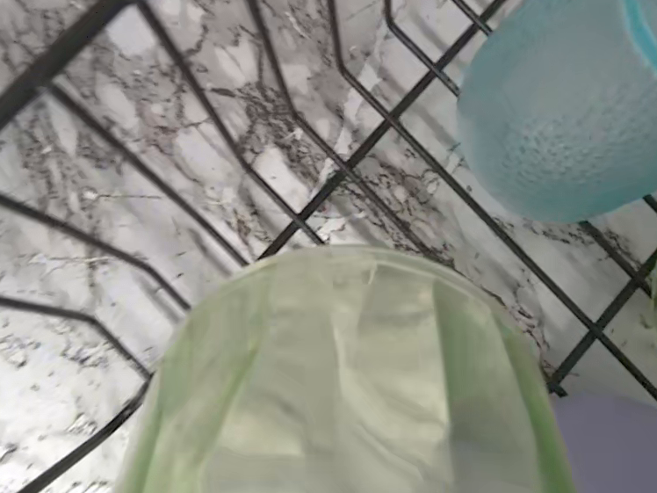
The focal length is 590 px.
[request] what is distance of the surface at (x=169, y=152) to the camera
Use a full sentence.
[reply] The surface at (x=169, y=152) appears at a camera distance of 0.242m.
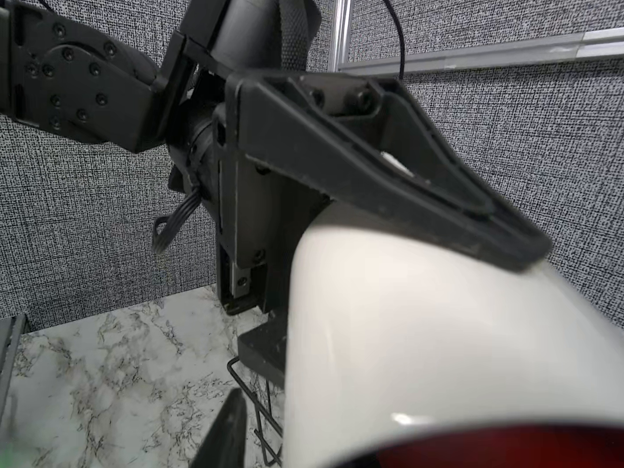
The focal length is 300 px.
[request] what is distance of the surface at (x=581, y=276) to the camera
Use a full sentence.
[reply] The surface at (x=581, y=276) appears at a camera distance of 0.511m.
